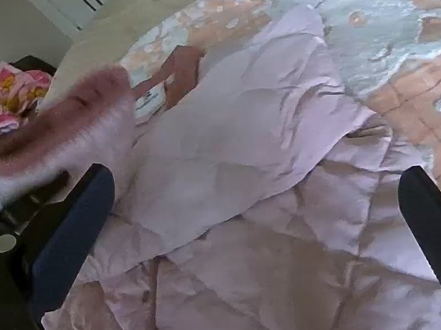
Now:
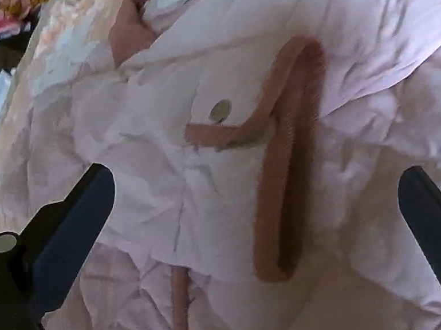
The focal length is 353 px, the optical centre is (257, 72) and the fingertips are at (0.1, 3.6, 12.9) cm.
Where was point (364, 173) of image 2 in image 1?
[271, 256]
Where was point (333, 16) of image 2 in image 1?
[248, 133]
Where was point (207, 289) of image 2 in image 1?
out of view
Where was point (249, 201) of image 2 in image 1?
[191, 280]
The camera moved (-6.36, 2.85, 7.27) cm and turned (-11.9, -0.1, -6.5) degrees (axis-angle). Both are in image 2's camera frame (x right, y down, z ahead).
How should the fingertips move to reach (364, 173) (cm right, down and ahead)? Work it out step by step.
Match in image 1: (271, 256)
Lens distortion: too large to triangulate
Depth by eye ≈ 19.0 cm
Right of the camera ≈ 6.1 cm
Down from the camera ≈ 5.8 cm
From the fingertips = (right, down, depth) − fingertips = (6.1, 5.8, 19.0) − (0.1, 3.6, 12.9) = (6.0, 2.2, 6.1) cm
Would the fingertips close on that exact spot? no
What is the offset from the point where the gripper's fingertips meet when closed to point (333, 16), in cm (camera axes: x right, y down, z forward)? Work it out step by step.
Match in image 1: (248, 133)
Lens distortion: small
Corrected for the turn = (248, 133) rotated by (11.9, 0.1, 6.5) degrees = (246, 58)
Parallax in x = 246 − 333 = -87 px
Pixels from centre = 246 − 257 = -11 px
Depth = (focal length × move right − pixels from centre × move ahead) ÷ parallax = (353 × (-6.36) − (-11) × 7.27) ÷ (-87) = (-2245.08 − (-79.97)) ÷ (-87) = -2165.11 ÷ (-87) = 24.9 cm
Right of the camera ≈ 5.5 cm
Down from the camera ≈ -4.1 cm
From the fingertips = (right, down, depth) − fingertips = (5.5, -4.1, 24.9) − (0.1, 3.6, 12.9) = (5.4, -7.7, 12.0) cm
Would the fingertips close on that exact spot? no
